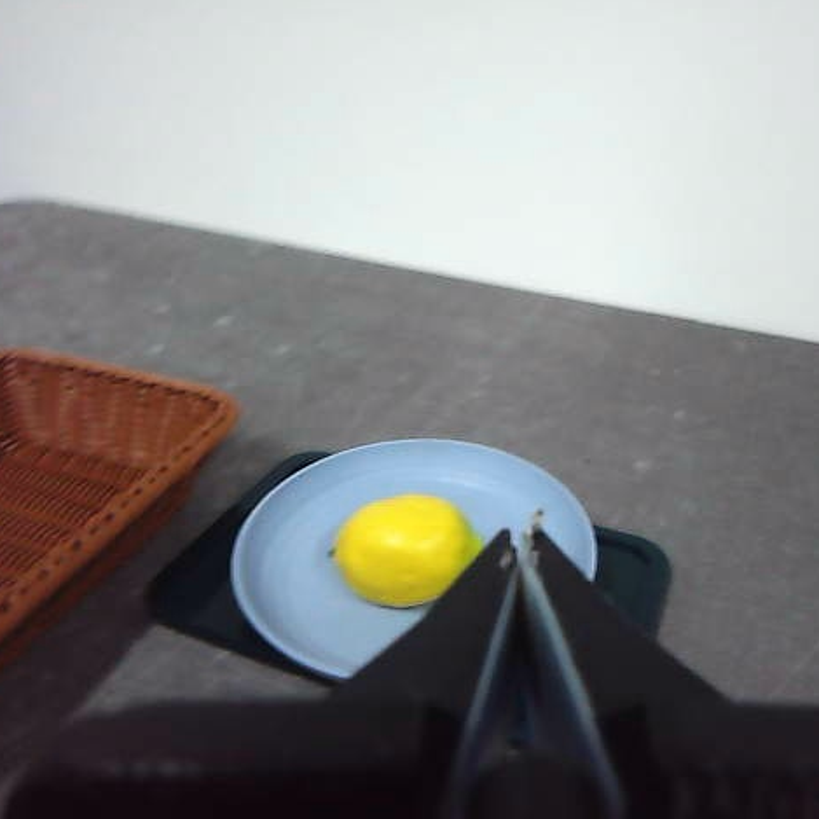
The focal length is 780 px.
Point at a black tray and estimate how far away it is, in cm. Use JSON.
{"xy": [189, 599], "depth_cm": 42.6}
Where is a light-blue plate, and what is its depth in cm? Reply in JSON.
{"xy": [294, 596], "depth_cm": 42.6}
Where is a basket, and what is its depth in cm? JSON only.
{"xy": [74, 453], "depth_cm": 52.2}
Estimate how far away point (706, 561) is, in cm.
48.9
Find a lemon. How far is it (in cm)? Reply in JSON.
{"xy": [404, 547], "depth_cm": 40.3}
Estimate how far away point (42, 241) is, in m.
0.850
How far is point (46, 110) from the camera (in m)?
0.905
